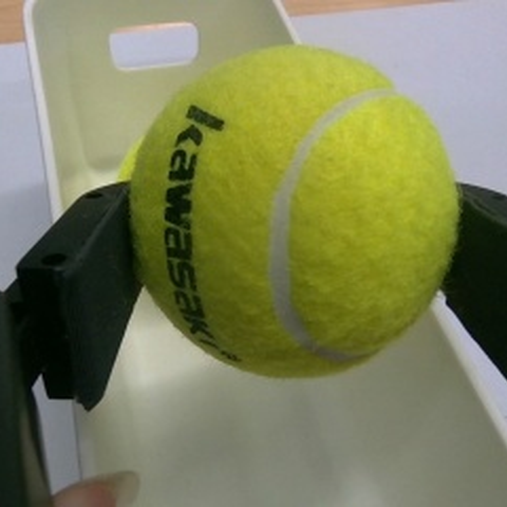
Prompt: How wide is the tennis ball @ (294, 195) where the fingers would close on it?
[a] 2 cm
[b] 8 cm
[c] 4 cm
[d] 5 cm
Response: [d] 5 cm

Prompt: What distance is the tennis ball @ (294, 195) from the camera at?
[a] 3 cm
[b] 12 cm
[c] 2 cm
[d] 6 cm
Response: [d] 6 cm

Prompt: what's the real distance the tennis ball @ (294, 195) to the wooden strip @ (1, 30)
[a] 37 cm
[b] 53 cm
Response: [a] 37 cm

